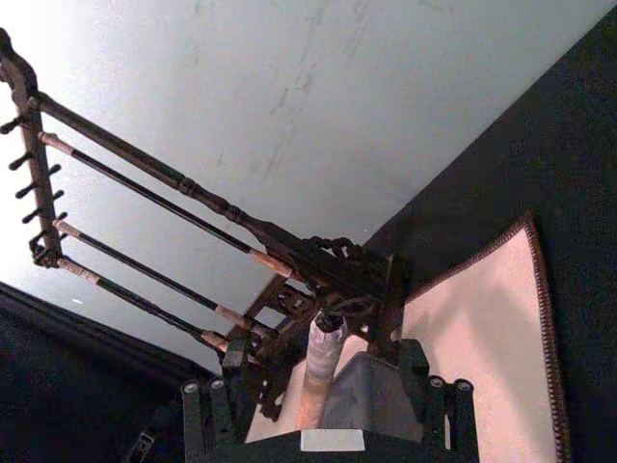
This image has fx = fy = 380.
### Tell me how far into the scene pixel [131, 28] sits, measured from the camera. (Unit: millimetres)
385 millimetres

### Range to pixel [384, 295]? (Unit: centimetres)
31.5 centimetres

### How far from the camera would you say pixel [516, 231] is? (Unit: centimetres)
22.7 centimetres

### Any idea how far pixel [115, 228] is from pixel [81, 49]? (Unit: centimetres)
33.7 centimetres

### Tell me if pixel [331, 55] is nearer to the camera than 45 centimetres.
yes

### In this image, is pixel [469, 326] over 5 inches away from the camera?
yes

